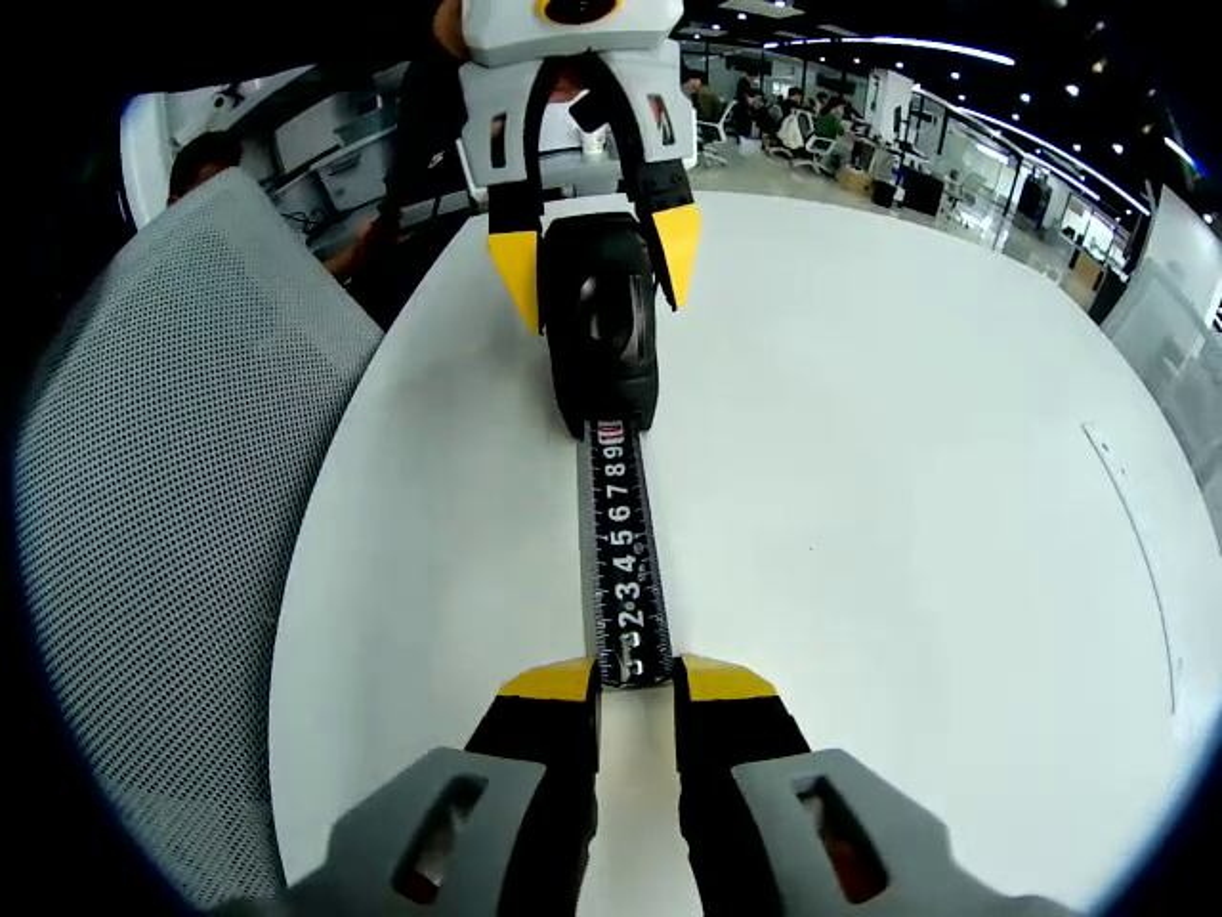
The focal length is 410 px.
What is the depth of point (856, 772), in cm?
4.7
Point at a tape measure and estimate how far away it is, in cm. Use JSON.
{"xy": [634, 650], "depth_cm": 11.6}
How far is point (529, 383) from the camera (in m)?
0.209
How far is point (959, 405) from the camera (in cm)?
19.3
